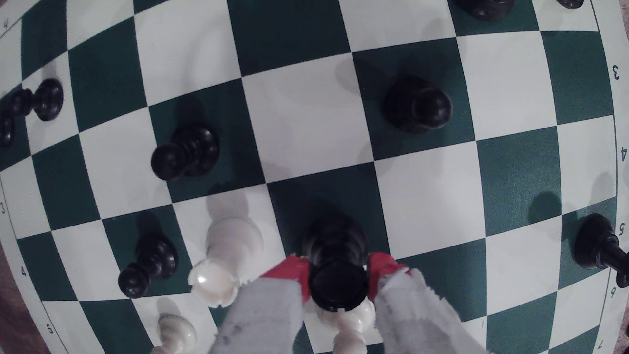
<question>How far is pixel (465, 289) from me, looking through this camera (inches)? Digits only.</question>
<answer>5.8</answer>
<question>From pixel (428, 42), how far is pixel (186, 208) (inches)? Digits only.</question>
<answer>4.1</answer>
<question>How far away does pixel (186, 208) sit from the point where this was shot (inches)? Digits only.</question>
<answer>5.5</answer>
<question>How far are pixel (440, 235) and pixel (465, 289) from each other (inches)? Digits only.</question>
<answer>1.1</answer>
